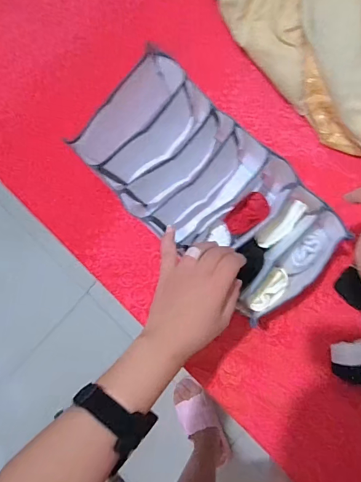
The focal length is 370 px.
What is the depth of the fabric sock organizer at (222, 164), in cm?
53.6
